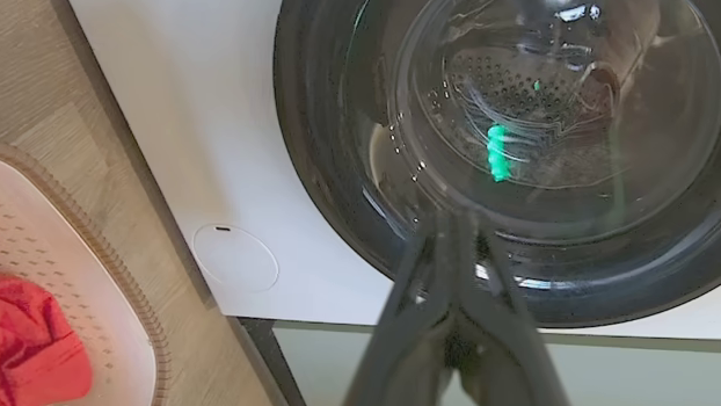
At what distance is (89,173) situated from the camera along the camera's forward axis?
0.65 m

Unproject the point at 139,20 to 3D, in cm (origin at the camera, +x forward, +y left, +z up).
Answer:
(56.1, 20.3, 17.1)

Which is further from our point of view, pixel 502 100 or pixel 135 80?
pixel 135 80

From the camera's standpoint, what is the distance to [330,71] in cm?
49.0

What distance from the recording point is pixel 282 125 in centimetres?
54.0

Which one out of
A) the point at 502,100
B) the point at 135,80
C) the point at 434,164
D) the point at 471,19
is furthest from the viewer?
the point at 135,80

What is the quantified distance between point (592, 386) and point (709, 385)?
0.14m

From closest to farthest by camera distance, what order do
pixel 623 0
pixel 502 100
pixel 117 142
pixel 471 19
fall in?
pixel 623 0 → pixel 471 19 → pixel 502 100 → pixel 117 142

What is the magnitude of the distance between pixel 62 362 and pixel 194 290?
0.30 meters

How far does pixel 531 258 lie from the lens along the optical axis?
569mm

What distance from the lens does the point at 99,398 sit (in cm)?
53.9

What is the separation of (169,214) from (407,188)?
34.8 cm

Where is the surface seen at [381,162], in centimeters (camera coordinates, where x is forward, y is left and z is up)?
(54.1, -2.1, 3.8)

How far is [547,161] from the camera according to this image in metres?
0.53

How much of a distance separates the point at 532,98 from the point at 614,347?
0.35 meters

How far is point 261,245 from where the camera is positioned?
705mm

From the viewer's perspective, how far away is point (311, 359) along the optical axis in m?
0.86

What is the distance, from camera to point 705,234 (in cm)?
48.1

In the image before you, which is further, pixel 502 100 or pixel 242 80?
pixel 242 80

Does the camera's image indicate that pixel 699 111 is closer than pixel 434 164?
Yes

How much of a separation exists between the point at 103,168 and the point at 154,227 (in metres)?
0.10

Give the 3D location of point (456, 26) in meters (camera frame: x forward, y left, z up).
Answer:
(0.475, -0.081, 0.153)

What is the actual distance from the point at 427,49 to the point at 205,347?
55.3 cm
